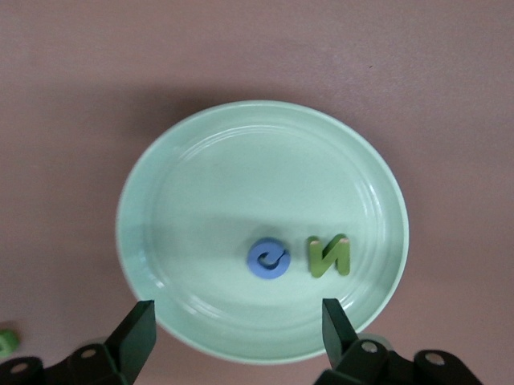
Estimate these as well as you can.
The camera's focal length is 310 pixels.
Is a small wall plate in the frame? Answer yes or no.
No
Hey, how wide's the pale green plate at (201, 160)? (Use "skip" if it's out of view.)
8 in
